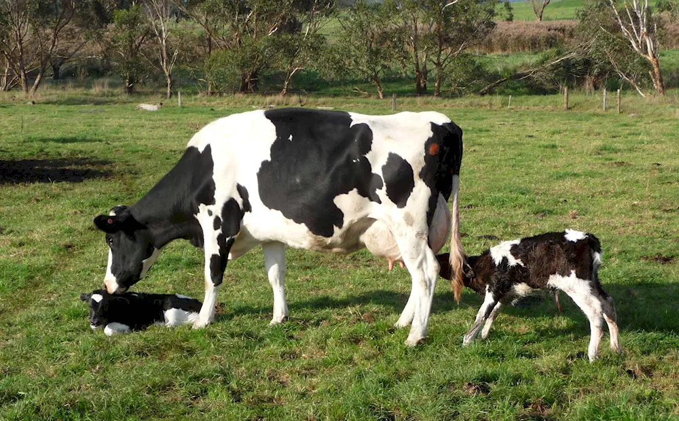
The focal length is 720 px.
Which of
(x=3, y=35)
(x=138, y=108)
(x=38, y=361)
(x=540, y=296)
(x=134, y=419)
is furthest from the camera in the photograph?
(x=3, y=35)

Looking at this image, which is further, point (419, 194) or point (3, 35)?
point (3, 35)

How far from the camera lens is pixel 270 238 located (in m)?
7.92

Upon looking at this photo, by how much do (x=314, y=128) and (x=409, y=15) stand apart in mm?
47776

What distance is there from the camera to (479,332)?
749 centimetres

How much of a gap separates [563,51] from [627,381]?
53.9 metres

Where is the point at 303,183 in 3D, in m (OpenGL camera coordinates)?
(-0.38, 0.29, -7.55)

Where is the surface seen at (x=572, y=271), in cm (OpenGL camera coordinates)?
(220, -57, -677)

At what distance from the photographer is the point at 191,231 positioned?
27.6 feet

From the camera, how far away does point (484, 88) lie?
5459cm

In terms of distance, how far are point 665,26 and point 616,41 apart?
47.4 ft

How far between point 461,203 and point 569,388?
29.5ft

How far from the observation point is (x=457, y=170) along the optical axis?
768 centimetres

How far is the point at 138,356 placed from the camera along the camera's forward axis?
278 inches

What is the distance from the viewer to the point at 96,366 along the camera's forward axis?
269 inches

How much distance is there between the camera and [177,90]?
5691 cm

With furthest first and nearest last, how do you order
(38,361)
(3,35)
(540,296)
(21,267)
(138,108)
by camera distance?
(3,35)
(138,108)
(21,267)
(540,296)
(38,361)

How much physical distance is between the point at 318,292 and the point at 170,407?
3.62 metres

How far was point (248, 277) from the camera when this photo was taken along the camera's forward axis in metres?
10.1

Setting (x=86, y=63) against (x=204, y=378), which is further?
(x=86, y=63)

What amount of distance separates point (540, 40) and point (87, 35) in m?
40.2

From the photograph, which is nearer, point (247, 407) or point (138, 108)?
point (247, 407)

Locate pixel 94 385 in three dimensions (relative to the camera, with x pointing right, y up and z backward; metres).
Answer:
(-2.16, -1.54, -6.31)
